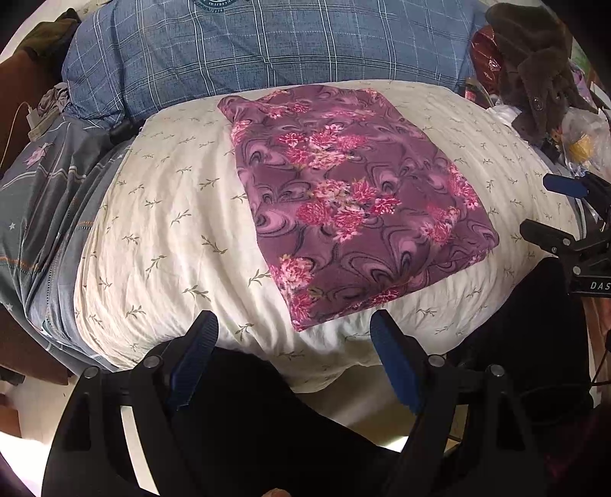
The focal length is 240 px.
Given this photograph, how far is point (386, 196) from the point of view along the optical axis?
17.0cm

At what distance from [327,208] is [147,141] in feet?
1.112

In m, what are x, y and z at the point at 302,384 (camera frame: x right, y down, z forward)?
(0.004, 0.146, 0.227)

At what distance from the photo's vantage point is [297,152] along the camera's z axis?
0.643 feet

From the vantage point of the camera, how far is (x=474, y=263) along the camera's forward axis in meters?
0.184

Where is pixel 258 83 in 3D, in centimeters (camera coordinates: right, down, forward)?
(-9.4, -38.7, 44.9)

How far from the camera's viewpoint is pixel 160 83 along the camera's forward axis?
0.395 m

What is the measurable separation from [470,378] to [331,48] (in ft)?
2.055

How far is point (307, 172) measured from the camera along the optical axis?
18.3cm

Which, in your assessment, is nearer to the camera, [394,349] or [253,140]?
[394,349]

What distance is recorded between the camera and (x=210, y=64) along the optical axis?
0.397m

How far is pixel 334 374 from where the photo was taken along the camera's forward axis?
0.229 meters

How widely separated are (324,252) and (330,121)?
15.8cm

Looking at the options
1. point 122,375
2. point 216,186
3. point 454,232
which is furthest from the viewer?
point 216,186

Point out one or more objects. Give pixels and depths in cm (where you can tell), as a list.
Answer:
- blue plaid pillow [267,50]: 39.8 cm
- cream leaf-print cushion [160,229]: 19.7 cm
- grey patterned sheet [46,199]

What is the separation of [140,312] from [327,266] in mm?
168

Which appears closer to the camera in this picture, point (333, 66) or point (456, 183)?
point (456, 183)

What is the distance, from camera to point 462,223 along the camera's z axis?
0.170 m
